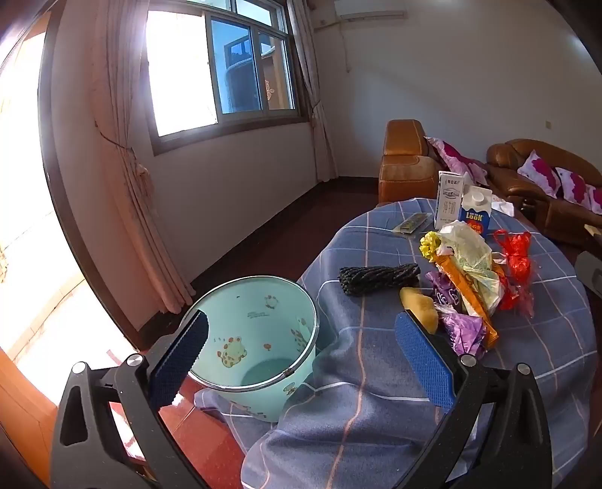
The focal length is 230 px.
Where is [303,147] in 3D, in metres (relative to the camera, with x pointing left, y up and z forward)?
(-0.016, 1.041, 2.275)

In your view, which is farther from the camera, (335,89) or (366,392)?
(335,89)

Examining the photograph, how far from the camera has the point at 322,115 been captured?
2.294 metres

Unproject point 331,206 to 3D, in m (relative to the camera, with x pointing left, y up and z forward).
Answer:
(-0.301, 0.410, 2.318)

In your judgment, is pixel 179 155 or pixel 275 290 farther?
pixel 179 155

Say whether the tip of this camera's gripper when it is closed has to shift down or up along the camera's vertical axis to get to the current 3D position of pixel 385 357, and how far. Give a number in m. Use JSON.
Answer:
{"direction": "down", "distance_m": 0.086}

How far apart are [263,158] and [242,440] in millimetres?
1786

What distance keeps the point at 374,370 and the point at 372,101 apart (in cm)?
275.7

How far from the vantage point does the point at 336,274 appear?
1.215ft

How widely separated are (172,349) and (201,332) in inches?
0.97

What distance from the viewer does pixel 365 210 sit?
2.143m

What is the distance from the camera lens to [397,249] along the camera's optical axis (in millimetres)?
417

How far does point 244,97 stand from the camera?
5.015ft

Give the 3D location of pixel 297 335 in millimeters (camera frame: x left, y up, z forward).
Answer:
(8, -174, 436)

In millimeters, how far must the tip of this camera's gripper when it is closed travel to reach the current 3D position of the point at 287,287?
263

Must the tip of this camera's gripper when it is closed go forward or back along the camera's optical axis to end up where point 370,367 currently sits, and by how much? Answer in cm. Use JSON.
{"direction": "forward", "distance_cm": 9.9}

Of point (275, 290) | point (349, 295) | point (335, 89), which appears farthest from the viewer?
point (335, 89)

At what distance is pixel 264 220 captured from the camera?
187.1cm

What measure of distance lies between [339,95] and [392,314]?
2750 mm

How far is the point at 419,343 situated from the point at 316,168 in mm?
2704

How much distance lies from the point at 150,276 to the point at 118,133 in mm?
663

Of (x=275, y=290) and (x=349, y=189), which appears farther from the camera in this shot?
(x=349, y=189)

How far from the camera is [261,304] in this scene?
0.434 m

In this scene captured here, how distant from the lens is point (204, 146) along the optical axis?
1.218m

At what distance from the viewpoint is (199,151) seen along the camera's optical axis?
3.908 ft

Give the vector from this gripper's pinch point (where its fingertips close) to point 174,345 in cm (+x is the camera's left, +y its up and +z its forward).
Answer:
(5.0, -0.4, -5.5)

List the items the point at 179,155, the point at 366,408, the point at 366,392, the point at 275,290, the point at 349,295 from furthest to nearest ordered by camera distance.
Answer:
the point at 179,155, the point at 275,290, the point at 349,295, the point at 366,392, the point at 366,408
